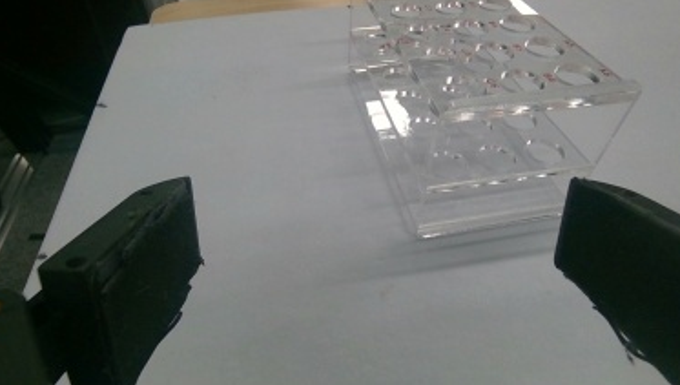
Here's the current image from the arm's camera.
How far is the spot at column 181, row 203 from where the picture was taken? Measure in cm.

8.3

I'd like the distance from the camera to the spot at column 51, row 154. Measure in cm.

139.5

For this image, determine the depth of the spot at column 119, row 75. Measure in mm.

294

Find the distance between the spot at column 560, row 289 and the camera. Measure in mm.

171

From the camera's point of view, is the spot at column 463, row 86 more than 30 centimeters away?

no

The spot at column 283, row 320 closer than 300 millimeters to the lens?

yes

